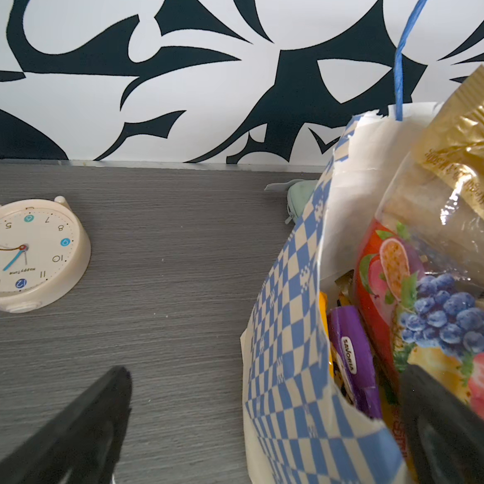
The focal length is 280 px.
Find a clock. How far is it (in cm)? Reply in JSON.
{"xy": [24, 251], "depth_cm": 32.4}
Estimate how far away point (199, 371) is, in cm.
31.6
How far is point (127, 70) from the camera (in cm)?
37.2
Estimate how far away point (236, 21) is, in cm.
34.5
